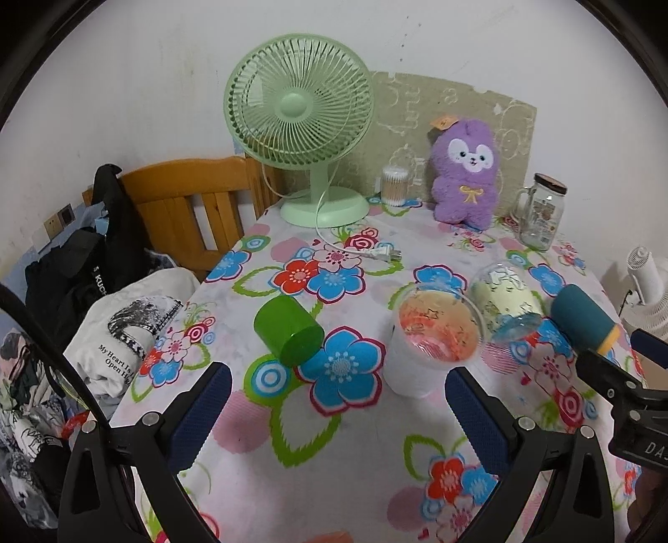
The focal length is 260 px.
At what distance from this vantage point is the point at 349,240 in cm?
40.3

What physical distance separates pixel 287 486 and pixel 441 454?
123 mm

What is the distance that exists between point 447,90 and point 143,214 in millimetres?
932

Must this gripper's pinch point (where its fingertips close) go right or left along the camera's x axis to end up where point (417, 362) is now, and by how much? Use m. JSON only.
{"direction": "right", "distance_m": 0.055}

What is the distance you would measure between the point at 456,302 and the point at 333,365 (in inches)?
4.90

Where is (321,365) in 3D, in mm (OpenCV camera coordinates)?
(-14, 69, 236)

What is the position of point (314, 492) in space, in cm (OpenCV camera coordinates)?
(-1.7, 14.9, 14.8)

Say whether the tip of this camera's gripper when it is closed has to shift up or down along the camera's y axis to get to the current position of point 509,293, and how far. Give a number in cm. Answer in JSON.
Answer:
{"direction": "up", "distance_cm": 3.3}

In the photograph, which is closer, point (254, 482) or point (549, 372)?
point (254, 482)

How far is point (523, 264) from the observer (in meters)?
0.352

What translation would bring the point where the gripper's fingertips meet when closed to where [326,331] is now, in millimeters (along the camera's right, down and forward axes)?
(-10, 7, 137)

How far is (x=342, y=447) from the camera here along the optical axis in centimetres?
17.7

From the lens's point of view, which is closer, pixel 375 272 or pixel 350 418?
pixel 350 418

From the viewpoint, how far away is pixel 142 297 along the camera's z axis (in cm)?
43.9

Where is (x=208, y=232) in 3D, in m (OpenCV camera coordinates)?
(-0.392, -0.181, 0.699)

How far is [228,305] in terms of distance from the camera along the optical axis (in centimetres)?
29.9

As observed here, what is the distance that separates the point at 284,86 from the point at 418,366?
0.353 metres

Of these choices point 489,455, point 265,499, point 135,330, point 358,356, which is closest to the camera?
point 489,455

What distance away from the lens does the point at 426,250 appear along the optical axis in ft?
1.238

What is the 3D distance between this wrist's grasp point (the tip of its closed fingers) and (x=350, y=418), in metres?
0.097

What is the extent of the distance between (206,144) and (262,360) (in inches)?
23.10

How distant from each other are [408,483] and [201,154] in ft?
2.498

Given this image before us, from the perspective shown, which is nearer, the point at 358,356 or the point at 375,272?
the point at 358,356

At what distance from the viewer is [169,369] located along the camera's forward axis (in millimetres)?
226

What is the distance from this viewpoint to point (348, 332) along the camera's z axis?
0.871ft

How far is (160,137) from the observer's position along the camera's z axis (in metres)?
0.507

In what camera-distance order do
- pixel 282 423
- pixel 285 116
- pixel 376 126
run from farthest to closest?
pixel 376 126 → pixel 285 116 → pixel 282 423
